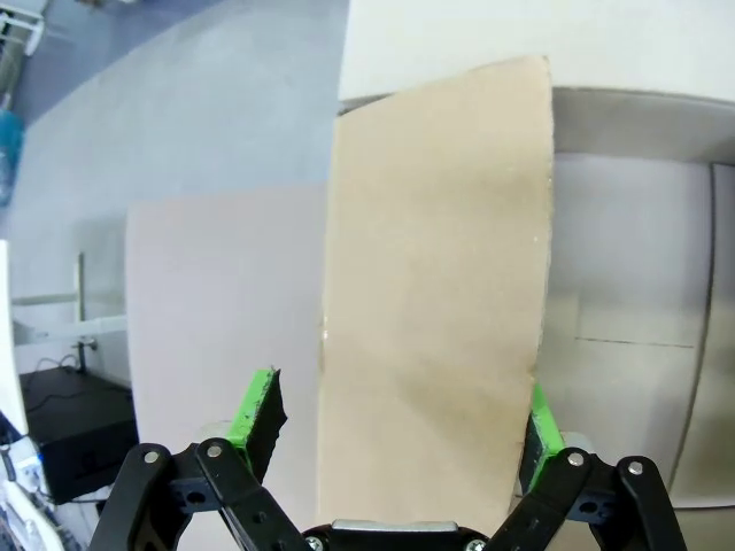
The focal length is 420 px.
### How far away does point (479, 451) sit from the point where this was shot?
approximately 5.7 in

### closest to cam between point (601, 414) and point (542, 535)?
point (542, 535)

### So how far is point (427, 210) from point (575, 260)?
approximately 5.5 in

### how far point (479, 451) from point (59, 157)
approximately 113.4 in

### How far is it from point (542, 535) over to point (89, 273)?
approximately 92.9 in

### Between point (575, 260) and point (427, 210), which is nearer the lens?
point (427, 210)

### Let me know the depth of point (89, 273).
approximately 73.7 in

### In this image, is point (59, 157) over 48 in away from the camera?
yes

